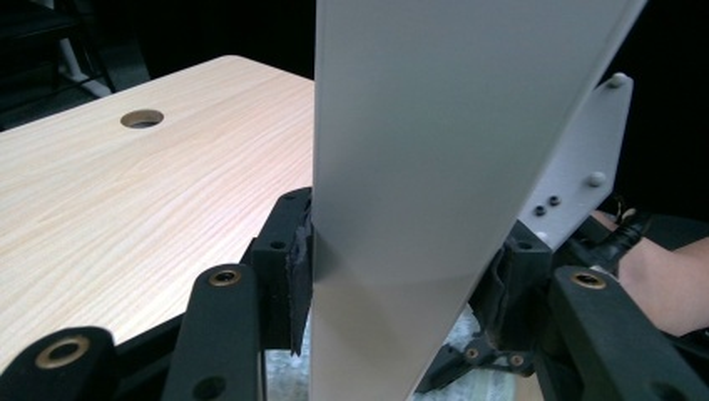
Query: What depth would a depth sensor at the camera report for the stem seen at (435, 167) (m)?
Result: 0.070 meters
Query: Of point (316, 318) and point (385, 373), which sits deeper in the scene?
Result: point (385, 373)
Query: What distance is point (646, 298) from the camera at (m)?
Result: 0.199 meters
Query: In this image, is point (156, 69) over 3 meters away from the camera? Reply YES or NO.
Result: NO
